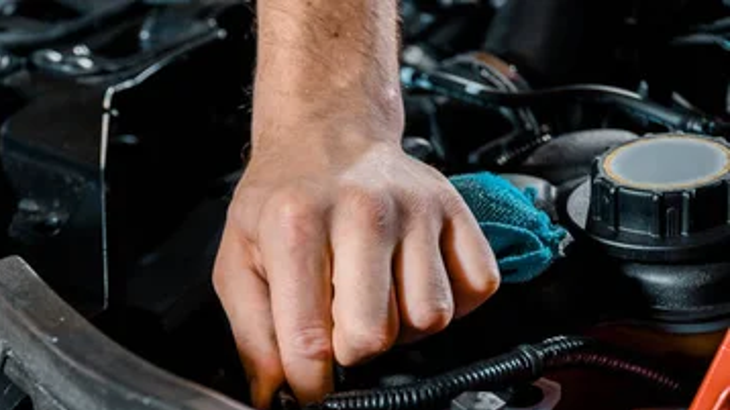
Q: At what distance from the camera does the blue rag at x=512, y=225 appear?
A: Around 101.2cm.
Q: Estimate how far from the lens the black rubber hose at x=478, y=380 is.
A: Around 94.7cm.
